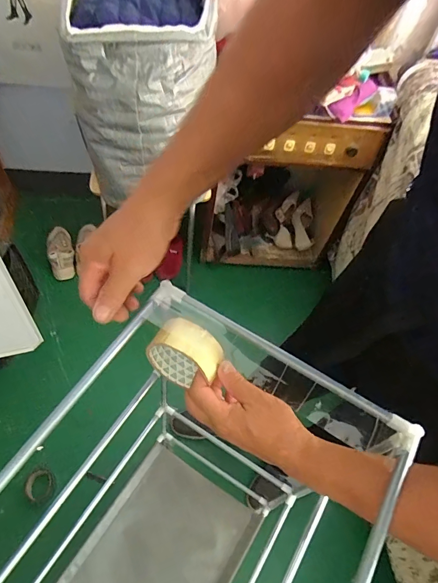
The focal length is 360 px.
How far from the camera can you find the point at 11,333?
2.188 ft

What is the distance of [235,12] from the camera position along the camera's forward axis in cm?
134.1

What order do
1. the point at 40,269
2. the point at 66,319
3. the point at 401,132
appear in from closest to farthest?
the point at 401,132 < the point at 66,319 < the point at 40,269

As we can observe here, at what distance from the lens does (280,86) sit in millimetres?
355

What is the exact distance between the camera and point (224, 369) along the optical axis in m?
0.400

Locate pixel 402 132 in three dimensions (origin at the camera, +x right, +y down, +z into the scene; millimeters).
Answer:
(496, -418, 1150)

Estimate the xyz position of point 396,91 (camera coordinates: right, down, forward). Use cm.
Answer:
(48.5, -53.6, 118.4)

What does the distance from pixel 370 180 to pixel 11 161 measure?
1418 mm

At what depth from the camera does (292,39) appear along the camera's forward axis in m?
0.342

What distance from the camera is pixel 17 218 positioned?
1723mm

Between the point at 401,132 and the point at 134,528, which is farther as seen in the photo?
the point at 401,132

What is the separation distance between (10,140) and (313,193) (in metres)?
1.262

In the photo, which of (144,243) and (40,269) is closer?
(144,243)

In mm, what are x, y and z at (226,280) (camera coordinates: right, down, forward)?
(24, -29, 1620)

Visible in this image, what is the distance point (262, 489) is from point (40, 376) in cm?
107.2

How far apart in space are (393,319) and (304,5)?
0.308 metres

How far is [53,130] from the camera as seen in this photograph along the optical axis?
1.581 m

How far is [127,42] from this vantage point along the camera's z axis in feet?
2.842

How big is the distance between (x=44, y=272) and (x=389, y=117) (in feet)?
5.316

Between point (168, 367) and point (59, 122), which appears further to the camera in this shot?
point (59, 122)

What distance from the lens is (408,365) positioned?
0.413 meters

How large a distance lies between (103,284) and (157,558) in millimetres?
656

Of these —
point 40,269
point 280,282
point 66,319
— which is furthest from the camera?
point 40,269
